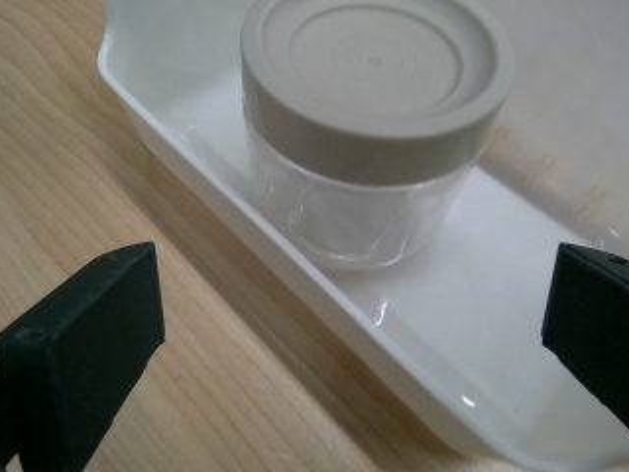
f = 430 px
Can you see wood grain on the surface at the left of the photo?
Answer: Yes, wood grain shows on the light brown surface.
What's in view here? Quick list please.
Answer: A clear jar with a greyish-beige lid, a white tray, a wood-grain surface and two dark gripper fingers.
How do the point at (x=209, y=345) and the point at (x=398, y=172) compare, which is closer to the camera? Reply in plain English.
Answer: I'd say the point at (x=398, y=172).
The beige screw lid seen at (x=376, y=126) and the point at (x=329, y=38): which of them is farther from the lens? Reply in plain English.
Answer: It's the point at (x=329, y=38).
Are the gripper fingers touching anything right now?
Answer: No, nothing's between them.
